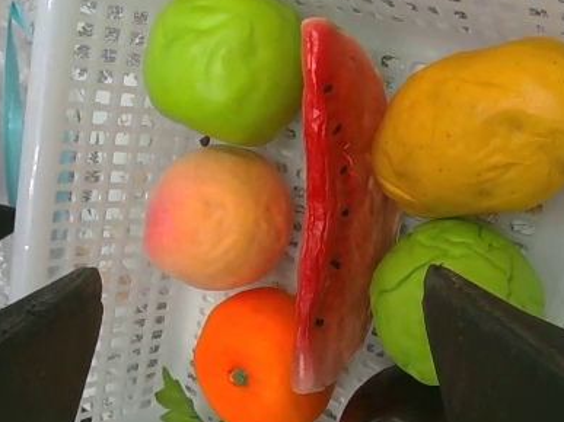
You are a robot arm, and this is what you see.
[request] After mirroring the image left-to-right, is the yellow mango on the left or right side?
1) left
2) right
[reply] 1
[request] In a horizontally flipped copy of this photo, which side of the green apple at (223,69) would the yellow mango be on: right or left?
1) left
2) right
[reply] 1
